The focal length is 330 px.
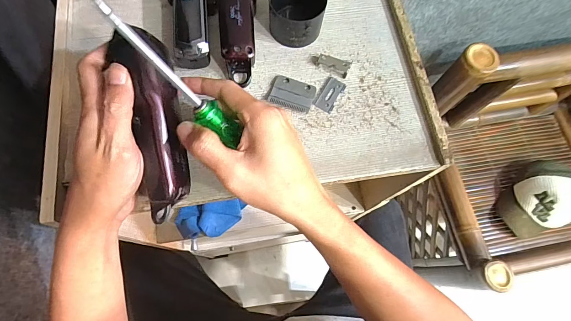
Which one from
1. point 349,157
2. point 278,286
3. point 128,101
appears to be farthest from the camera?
point 278,286

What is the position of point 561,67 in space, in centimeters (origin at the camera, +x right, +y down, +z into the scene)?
(58.2, -19.6, 69.8)

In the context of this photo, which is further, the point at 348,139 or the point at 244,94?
the point at 348,139

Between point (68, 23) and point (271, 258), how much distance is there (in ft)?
3.134

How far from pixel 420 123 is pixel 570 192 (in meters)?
0.705

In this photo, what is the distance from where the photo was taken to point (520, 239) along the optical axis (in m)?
0.865

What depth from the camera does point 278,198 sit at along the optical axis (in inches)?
10.34

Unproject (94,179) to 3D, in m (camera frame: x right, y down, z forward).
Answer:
(-0.148, 0.015, 0.249)

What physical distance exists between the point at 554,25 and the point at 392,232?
558 mm

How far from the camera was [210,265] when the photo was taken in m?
1.126

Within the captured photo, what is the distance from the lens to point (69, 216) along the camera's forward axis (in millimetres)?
262

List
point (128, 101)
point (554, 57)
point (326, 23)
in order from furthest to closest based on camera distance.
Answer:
point (554, 57)
point (326, 23)
point (128, 101)

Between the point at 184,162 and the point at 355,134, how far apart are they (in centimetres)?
17.6

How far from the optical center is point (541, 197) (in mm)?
828

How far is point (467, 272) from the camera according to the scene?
78.3cm

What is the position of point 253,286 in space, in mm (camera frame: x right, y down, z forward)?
(-112, 433, 1123)

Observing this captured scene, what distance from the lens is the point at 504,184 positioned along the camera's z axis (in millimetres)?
897

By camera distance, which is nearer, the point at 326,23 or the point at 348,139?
the point at 348,139

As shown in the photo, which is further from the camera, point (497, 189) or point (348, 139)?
point (497, 189)

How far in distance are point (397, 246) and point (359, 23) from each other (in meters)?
0.469

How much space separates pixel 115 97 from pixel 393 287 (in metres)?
0.296

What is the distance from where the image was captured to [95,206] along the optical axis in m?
0.255

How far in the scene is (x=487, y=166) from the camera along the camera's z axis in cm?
94.4
